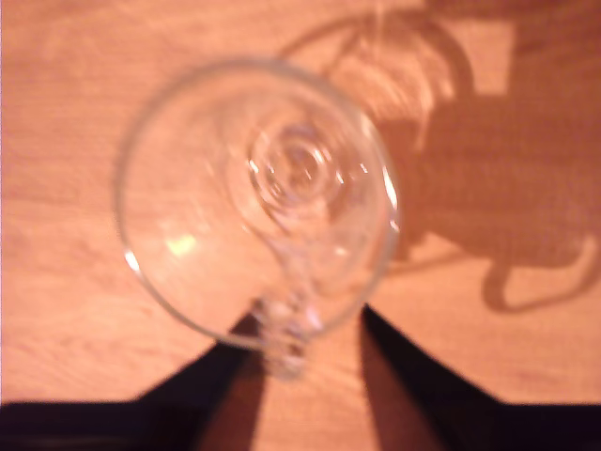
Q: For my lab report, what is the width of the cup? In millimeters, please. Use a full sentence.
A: For the cup, the width is 142 mm.
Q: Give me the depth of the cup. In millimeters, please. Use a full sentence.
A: The picture puts the cup at a depth of 209 mm.
